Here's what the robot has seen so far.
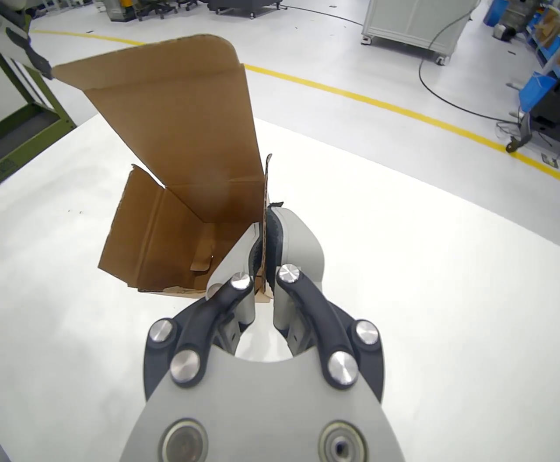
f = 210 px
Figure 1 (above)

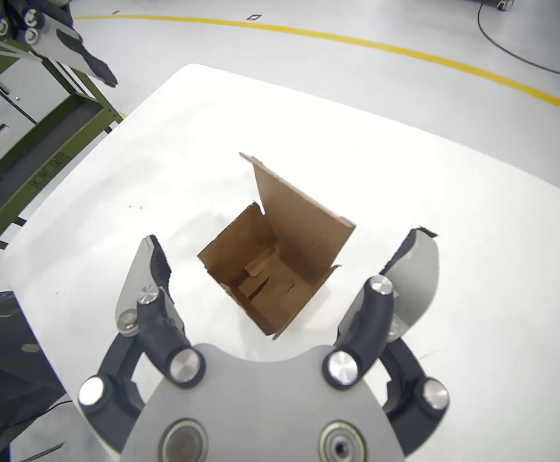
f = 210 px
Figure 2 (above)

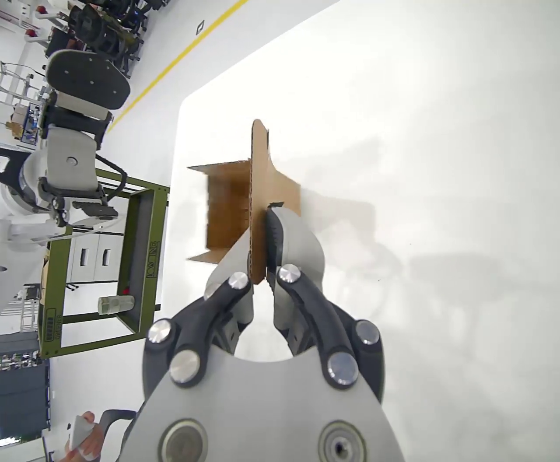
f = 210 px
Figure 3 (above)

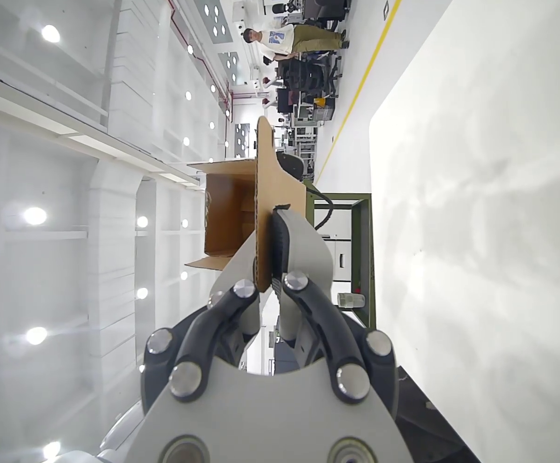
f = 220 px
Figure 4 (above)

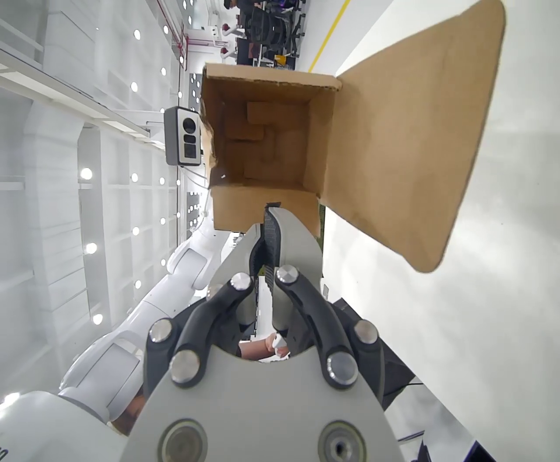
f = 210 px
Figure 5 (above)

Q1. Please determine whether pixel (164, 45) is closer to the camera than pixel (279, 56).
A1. no

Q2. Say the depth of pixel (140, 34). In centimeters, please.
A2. 411 centimeters

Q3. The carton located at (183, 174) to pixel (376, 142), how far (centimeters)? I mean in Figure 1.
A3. 152 centimeters

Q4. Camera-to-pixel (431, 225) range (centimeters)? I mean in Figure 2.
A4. 26 centimeters

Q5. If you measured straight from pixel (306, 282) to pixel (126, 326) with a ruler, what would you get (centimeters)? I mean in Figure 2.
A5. 20 centimeters

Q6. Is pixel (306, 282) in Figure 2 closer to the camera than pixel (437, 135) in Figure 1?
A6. yes

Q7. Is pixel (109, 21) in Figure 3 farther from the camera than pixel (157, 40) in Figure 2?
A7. yes

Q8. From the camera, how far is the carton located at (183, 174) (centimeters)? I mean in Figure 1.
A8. 14 centimeters

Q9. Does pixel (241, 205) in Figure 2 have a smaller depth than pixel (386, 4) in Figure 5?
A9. yes

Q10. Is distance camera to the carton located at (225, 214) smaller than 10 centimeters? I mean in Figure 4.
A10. no

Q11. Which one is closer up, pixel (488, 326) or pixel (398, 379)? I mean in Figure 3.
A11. pixel (488, 326)

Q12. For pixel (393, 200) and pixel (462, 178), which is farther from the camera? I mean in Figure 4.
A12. pixel (393, 200)

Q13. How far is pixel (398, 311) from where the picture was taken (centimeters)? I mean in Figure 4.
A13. 49 centimeters

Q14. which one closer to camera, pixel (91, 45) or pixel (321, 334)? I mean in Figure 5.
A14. pixel (321, 334)

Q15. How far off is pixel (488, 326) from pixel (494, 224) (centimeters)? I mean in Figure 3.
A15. 8 centimeters

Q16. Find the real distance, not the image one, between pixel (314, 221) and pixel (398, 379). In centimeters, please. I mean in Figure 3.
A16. 19 centimeters

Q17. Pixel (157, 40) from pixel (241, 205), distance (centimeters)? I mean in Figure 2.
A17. 267 centimeters

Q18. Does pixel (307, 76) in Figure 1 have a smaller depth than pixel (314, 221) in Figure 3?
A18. no

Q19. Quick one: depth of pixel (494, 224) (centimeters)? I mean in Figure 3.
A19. 16 centimeters

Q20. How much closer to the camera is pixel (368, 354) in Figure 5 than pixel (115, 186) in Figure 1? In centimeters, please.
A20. 29 centimeters

